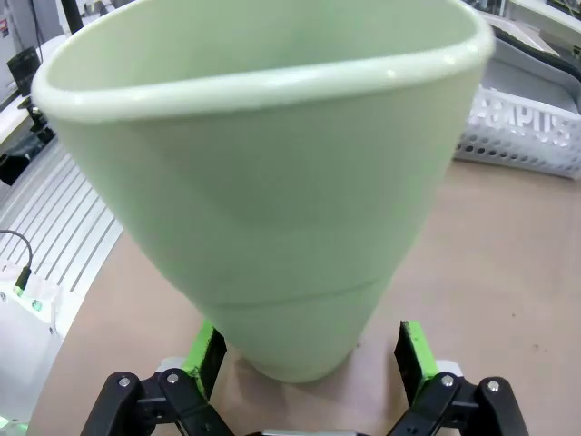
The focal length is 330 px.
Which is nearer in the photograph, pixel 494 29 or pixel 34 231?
pixel 494 29

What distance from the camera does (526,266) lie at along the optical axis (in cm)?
18.8

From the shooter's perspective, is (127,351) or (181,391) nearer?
(181,391)

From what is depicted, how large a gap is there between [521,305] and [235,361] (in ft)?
0.59

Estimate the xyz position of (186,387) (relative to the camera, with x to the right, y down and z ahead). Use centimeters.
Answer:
(-3.3, 5.0, 9.0)

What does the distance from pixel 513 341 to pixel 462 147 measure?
0.533 ft

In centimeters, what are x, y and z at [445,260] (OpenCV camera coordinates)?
(10.0, 2.2, 19.7)

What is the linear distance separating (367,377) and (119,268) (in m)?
0.17

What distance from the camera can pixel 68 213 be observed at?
43.6 centimetres

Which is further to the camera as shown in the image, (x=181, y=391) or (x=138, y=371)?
(x=138, y=371)

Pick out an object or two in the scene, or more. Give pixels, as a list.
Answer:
- cup [273, 182]

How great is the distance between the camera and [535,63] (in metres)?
0.20

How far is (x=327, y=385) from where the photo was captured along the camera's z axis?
6.10 inches

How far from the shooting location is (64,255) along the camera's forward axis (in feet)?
1.26

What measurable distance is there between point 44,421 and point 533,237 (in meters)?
0.36

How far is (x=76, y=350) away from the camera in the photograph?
16.6 cm

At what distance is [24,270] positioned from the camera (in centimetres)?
30.4

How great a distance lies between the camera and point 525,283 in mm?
180
